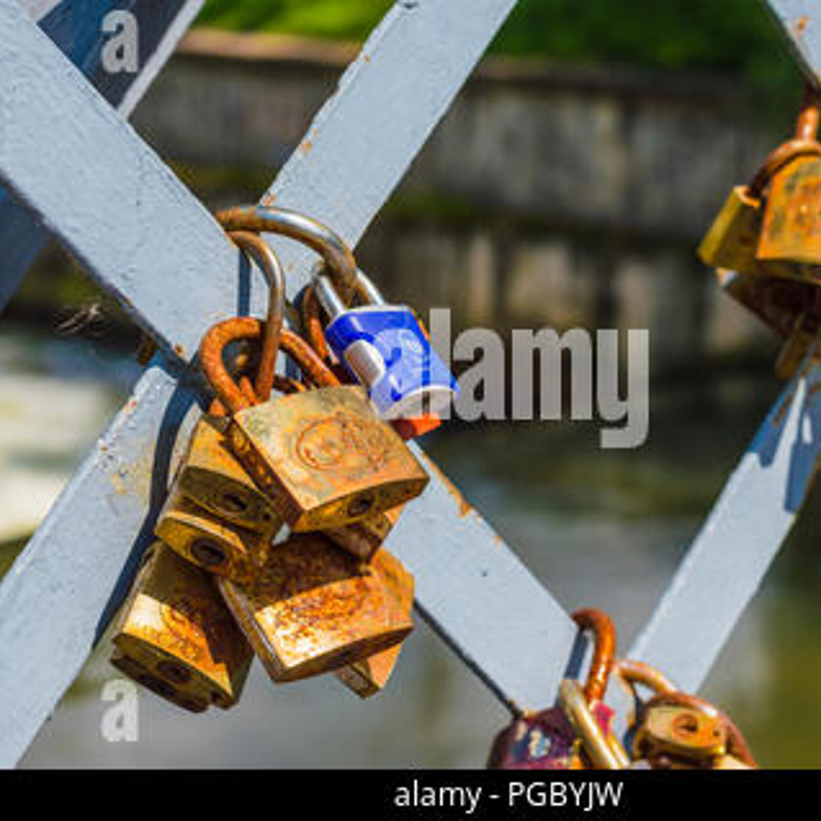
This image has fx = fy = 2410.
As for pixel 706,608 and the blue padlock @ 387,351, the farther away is pixel 706,608.
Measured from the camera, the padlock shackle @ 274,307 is 0.695 m away.
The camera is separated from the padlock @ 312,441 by 0.676 m.
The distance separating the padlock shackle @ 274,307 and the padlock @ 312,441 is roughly 0.044 m.
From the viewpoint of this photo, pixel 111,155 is 0.676 m away.
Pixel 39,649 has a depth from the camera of 0.696 m.
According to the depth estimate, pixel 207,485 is 0.676 m from the camera.
